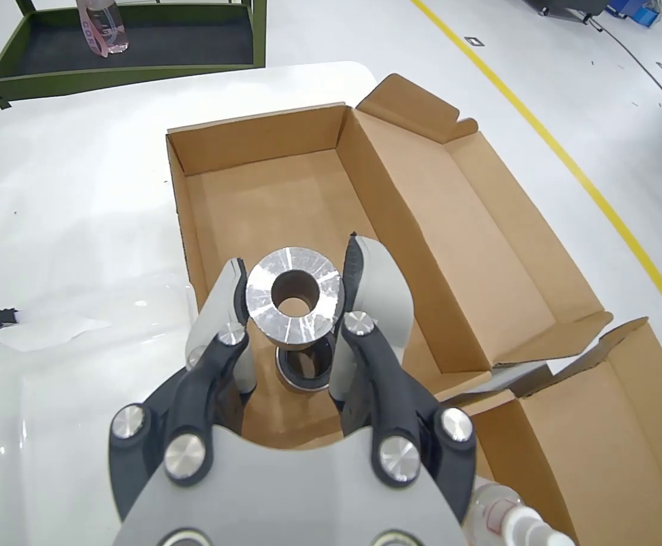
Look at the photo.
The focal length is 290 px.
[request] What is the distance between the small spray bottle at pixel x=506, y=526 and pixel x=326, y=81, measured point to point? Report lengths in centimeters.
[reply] Around 53.9 centimeters
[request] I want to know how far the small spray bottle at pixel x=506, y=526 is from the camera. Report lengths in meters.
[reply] Around 0.151 meters
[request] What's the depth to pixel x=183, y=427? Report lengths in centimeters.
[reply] Around 6.2 centimeters
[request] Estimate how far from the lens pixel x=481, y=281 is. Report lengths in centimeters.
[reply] Around 29.0 centimeters
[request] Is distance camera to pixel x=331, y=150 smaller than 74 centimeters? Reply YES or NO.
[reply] YES
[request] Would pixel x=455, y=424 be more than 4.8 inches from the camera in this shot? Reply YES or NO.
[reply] NO
